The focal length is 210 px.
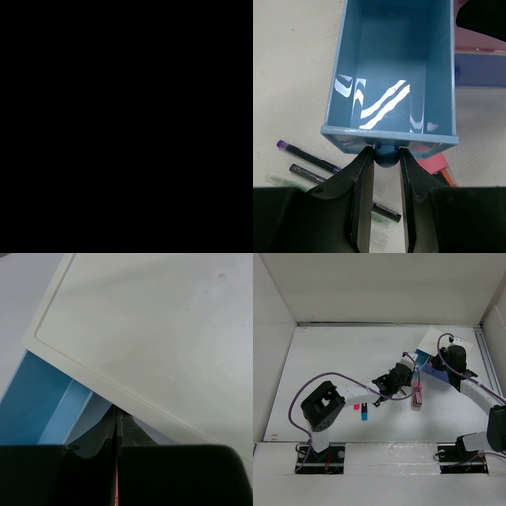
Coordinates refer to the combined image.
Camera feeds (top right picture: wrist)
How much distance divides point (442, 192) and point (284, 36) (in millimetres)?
342

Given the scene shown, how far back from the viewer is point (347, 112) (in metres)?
0.169

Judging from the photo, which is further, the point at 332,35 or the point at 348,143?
the point at 332,35

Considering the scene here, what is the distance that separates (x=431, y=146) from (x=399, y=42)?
4.79 inches

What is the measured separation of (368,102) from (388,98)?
1.8 cm

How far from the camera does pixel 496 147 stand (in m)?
0.264

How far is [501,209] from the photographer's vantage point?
3.0 cm

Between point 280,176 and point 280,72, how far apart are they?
0.458 feet

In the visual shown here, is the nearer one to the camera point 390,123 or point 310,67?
point 390,123

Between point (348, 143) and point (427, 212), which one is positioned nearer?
point (427, 212)

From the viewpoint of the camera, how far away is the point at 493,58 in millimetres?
236

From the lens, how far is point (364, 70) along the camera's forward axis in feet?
0.650

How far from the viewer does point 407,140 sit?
0.110 meters

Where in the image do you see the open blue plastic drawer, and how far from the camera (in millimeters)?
(394,63), 194 millimeters

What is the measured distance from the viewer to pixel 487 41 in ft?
0.667

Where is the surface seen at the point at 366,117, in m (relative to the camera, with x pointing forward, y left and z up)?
(0.184, 0.012, 0.008)

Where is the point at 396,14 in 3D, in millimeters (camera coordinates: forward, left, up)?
(204, -17, 111)

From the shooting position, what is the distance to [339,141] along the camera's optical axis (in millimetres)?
129
